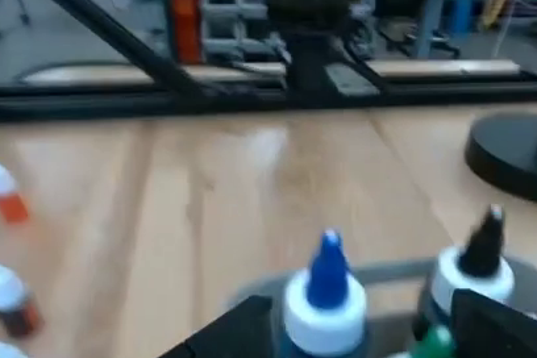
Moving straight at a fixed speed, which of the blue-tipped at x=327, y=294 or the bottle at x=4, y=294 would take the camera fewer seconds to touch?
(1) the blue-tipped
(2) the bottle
(1) the blue-tipped
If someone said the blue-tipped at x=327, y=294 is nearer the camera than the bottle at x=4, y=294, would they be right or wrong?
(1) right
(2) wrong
(1) right
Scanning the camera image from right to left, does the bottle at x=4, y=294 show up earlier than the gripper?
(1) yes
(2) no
(2) no
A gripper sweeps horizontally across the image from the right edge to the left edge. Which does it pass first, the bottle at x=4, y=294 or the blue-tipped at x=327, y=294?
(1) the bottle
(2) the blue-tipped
(2) the blue-tipped
